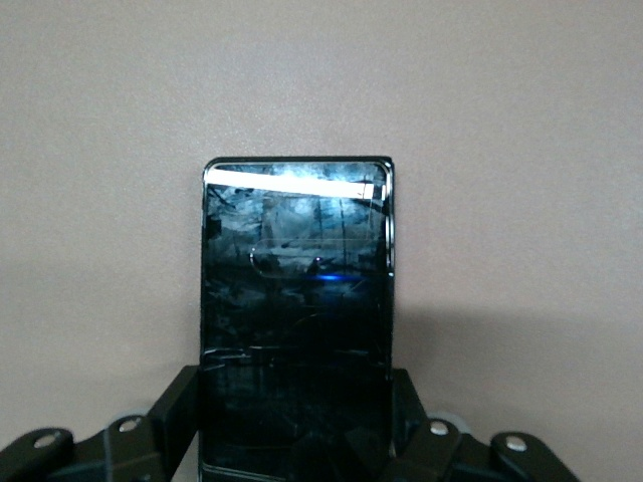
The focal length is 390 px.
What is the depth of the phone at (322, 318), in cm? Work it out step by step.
Actual size: about 6.9 cm
Endpoints: (202, 317), (392, 319)
Size in pixels = sqrt((392 - 202)^2 + (319 - 317)^2) = 190 px
Distance = focal length * actual size / size in pixels = 390 * 6.9 / 190 = 14.2 cm
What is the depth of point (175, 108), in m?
0.157
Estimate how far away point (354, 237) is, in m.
0.141
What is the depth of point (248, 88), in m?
0.156
